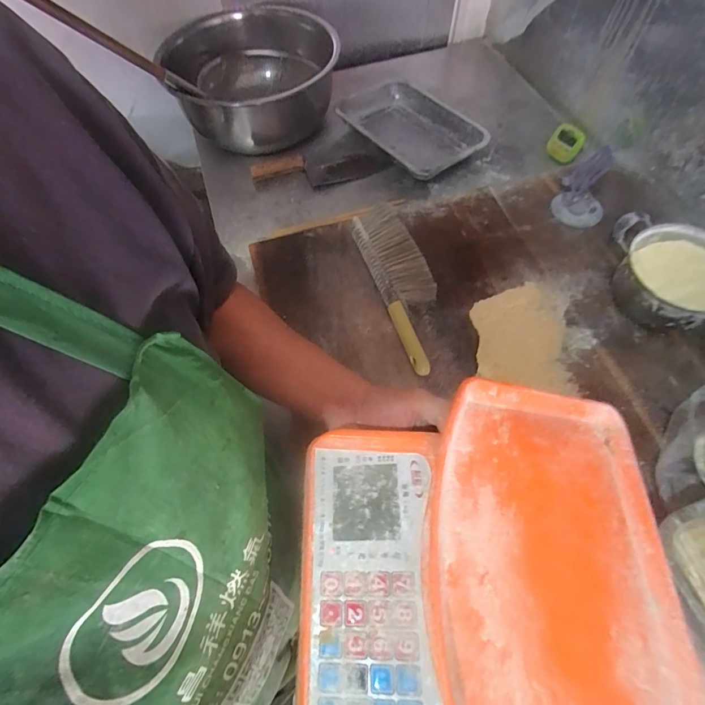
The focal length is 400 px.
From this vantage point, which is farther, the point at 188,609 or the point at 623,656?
the point at 623,656

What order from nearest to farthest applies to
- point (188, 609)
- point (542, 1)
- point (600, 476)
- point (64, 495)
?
point (64, 495)
point (188, 609)
point (600, 476)
point (542, 1)

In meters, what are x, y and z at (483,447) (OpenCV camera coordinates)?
(0.099, 0.072, 0.299)

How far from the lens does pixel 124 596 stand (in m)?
0.189

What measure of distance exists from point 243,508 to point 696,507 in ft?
1.486

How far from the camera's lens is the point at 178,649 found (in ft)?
0.703

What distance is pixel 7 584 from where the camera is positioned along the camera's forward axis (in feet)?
0.461

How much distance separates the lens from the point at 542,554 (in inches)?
11.08

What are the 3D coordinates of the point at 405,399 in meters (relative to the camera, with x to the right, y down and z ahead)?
(0.045, 0.040, 0.338)

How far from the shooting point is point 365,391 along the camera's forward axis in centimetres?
35.7

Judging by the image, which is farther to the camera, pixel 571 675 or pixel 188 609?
pixel 571 675

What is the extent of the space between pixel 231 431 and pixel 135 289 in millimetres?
102

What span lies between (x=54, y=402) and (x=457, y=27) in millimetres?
1357

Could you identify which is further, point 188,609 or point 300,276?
point 300,276

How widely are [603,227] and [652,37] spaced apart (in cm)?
30.9

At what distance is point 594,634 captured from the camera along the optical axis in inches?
10.84

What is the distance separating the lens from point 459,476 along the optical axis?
0.280 meters

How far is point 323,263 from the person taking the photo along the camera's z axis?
67.3 centimetres

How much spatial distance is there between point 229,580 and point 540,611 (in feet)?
0.668

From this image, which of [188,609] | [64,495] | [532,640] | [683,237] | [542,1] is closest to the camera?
[64,495]

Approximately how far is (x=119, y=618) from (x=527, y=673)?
0.774ft

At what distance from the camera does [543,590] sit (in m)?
0.269

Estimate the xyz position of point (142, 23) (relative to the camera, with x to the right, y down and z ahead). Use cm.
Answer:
(-43.1, -67.5, 81.4)
